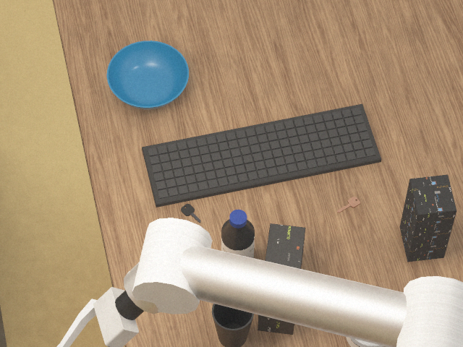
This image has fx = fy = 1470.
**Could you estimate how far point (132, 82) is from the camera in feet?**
Point (132, 82) appears at a camera distance of 9.4 feet.

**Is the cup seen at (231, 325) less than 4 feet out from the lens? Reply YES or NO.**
NO

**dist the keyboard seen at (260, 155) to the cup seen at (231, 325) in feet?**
The actual distance between the keyboard seen at (260, 155) and the cup seen at (231, 325) is close to 1.2 feet.

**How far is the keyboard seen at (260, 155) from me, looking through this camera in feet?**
From the lens, the keyboard seen at (260, 155) is about 9.1 feet away.

